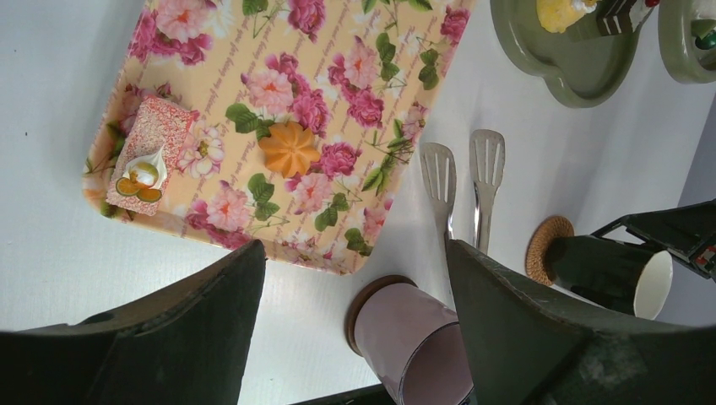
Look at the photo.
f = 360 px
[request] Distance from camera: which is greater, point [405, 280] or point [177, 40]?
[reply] Point [405, 280]
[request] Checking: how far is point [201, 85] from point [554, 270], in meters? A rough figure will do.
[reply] 0.45 meters
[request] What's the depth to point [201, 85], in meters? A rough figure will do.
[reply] 0.24 meters
